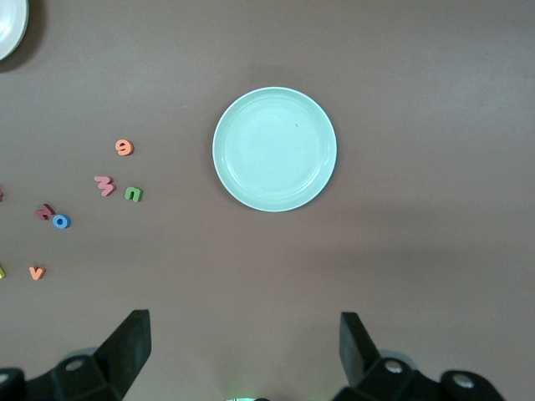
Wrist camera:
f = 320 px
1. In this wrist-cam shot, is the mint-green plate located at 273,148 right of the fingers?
yep
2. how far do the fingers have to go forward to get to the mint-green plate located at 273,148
It's 389 mm.
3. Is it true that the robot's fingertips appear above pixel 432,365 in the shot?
Yep.
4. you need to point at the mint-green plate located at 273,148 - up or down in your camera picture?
Go up to aim at the mint-green plate located at 273,148.
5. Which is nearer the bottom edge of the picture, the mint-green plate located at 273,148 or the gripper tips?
The gripper tips are closer to the bottom edge than the mint-green plate located at 273,148.
